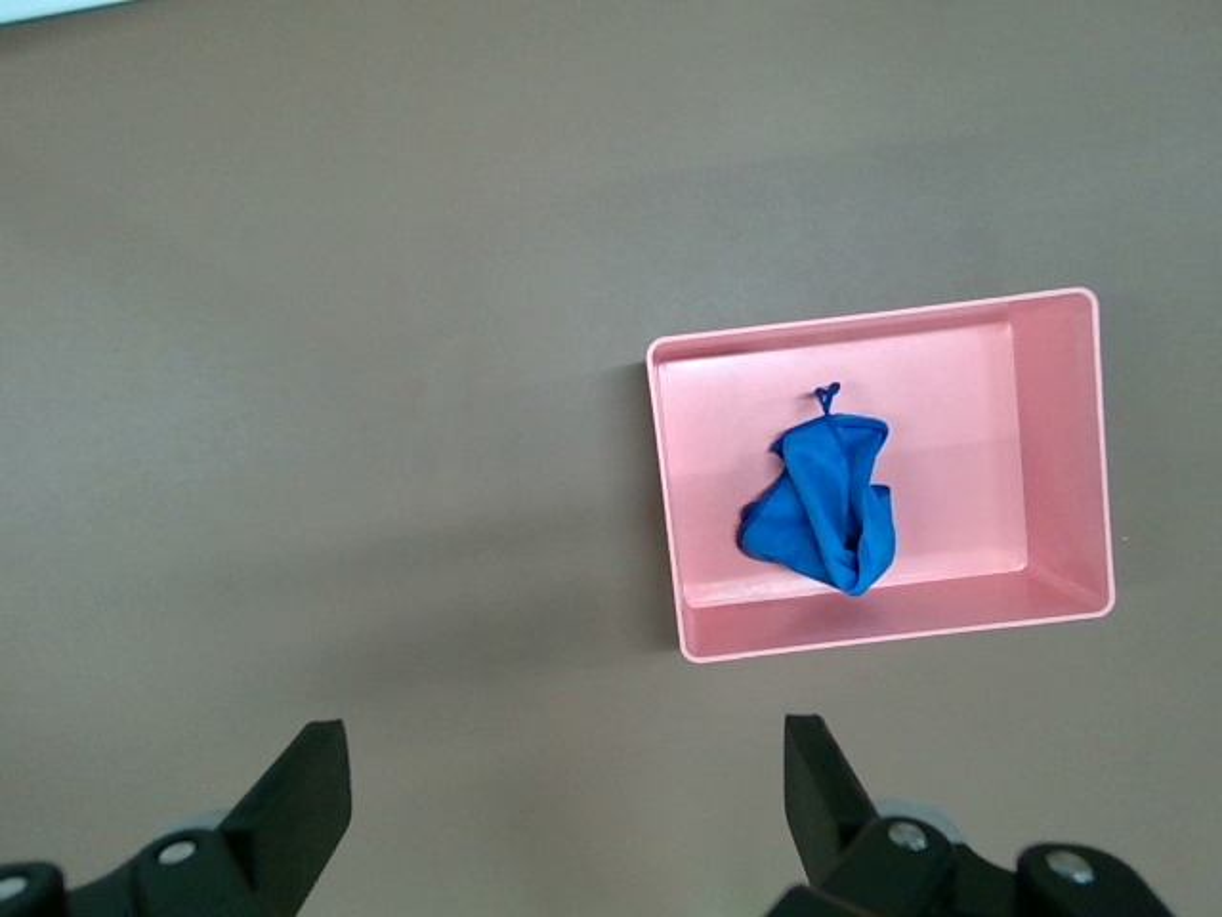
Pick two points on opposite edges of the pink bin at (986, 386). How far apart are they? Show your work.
Real size ≈ 33.2 cm
Edge pixels: (665, 502), (1105, 450)
Size in pixels = √((1105 − 665)² + (502 − 450)²) = 443 px
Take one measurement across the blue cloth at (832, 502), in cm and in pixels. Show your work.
Real size ≈ 13.7 cm
Edge pixels: (802, 572), (869, 418)
Size in pixels = √((869 − 802)² + (572 − 418)²) = 168 px
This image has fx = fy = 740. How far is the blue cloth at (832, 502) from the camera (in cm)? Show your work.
Depth = focal length × real size ÷ size in pixels = 740 × 13.7 ÷ 168 = 60.3 cm
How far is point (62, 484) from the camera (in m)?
0.647
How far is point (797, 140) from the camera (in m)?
0.601
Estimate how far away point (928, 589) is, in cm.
62.4
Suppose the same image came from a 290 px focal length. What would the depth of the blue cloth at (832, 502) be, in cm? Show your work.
Depth = focal length × real size ÷ size in pixels = 290 × 13.7 ÷ 168 = 23.6 cm
